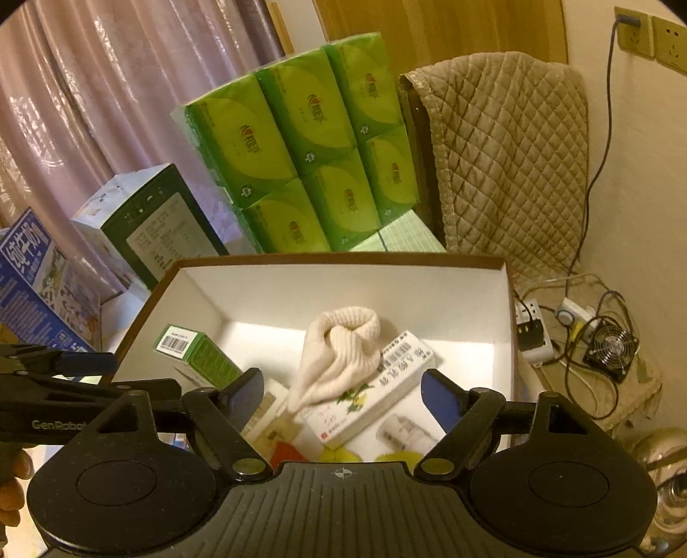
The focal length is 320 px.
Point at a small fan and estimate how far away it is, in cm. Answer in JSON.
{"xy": [612, 349], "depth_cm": 48.4}
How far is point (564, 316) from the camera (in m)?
0.573
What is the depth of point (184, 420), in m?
0.078
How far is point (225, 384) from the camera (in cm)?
26.6
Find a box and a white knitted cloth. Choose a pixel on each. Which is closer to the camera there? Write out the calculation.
Box: at (337, 189), depth ≈ 38.1 cm
White knitted cloth: at (339, 355), depth ≈ 25.7 cm
Comparison: 25.7 < 38.1
Closer: white knitted cloth
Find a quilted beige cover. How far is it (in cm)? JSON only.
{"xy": [506, 115], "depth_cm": 42.7}
